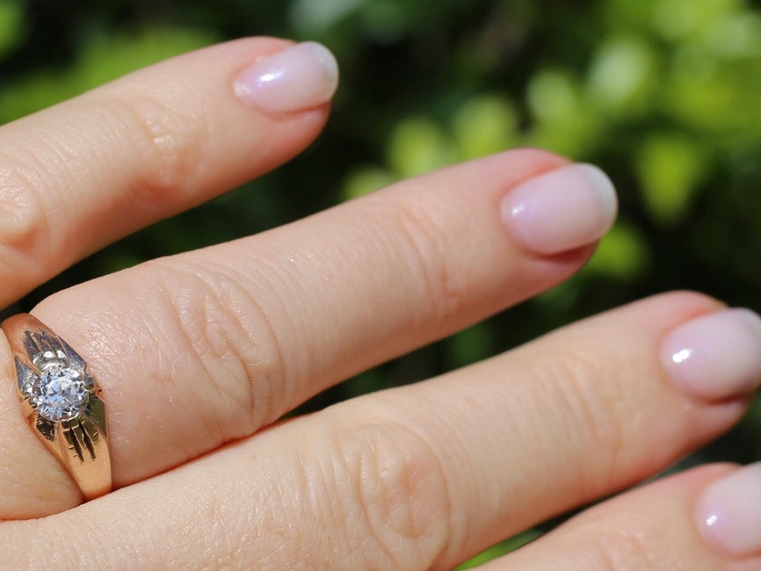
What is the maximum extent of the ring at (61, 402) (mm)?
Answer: Roughly 19 mm
